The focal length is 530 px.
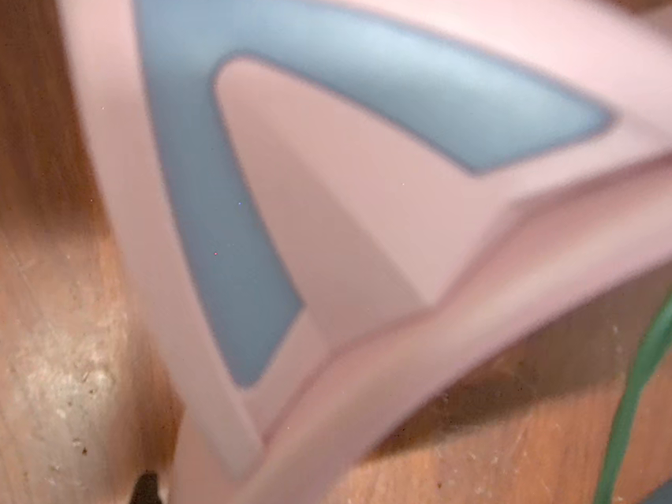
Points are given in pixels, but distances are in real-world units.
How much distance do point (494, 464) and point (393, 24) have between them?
189mm

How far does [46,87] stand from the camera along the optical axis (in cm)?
10.6

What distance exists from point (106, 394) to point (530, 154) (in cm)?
12.4

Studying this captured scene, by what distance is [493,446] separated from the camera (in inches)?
8.26

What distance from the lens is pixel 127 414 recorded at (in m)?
0.145

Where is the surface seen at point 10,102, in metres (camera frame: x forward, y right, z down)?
(0.104, -0.072, -0.031)

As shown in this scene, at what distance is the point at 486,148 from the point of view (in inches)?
2.25

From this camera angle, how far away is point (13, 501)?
13.9 cm

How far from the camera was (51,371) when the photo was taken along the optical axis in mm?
131

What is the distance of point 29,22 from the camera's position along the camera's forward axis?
10.0cm

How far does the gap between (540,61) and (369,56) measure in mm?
15

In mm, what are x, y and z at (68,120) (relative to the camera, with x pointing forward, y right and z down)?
(111, -62, -28)

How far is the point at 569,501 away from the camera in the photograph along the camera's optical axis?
0.776 feet

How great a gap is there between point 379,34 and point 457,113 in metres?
0.010

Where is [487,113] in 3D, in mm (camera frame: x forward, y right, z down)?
(55, 14, -13)

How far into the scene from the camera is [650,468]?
24.8 cm
